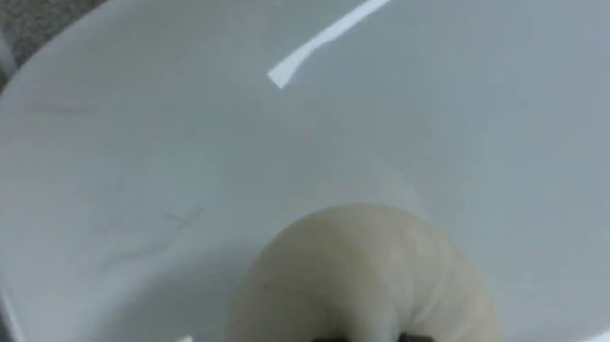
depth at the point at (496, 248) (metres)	0.161
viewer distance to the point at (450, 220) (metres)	0.159
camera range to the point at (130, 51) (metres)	0.136
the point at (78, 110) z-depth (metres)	0.137
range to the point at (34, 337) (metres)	0.145
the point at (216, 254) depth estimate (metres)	0.155
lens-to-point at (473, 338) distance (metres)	0.144
